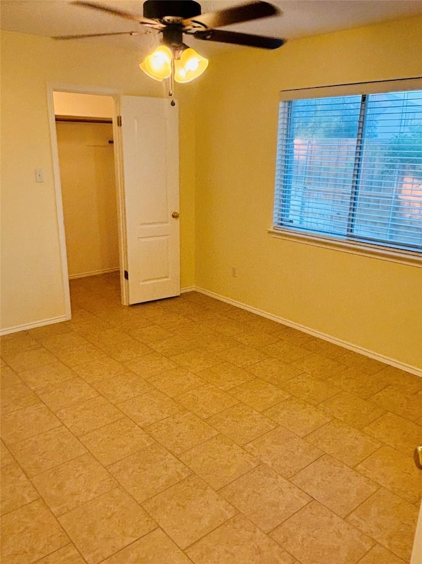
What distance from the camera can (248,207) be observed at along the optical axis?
4137 millimetres

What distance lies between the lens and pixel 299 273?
3793 mm

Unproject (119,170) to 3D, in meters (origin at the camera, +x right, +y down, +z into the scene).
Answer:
(-0.87, -1.05, 4.08)

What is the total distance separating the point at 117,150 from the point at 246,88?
4.29 ft

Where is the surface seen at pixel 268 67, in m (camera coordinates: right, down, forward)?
(0.48, -1.82, 3.68)

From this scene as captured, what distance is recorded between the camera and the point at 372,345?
132 inches

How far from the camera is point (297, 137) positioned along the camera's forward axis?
3.65m

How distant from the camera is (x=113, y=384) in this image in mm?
2967

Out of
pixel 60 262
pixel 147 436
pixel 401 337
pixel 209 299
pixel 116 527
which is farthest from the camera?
pixel 209 299

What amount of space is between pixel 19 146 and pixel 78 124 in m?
1.70

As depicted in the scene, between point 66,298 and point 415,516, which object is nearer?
point 415,516

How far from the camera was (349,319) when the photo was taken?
11.4 feet

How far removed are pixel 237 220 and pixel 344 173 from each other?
1.24 m

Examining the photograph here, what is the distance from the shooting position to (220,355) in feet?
11.2

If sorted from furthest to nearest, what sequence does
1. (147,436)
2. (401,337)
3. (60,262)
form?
(60,262), (401,337), (147,436)

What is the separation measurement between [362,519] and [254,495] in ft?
1.59

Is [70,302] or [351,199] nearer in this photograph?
[351,199]

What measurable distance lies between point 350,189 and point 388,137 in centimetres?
46

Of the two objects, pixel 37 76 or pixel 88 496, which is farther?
pixel 37 76

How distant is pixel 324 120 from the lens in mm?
3443

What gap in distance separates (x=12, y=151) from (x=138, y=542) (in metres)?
2.99

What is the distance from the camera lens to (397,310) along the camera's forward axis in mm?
3152

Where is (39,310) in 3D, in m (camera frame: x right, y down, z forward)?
(-1.54, 0.25, 3.90)
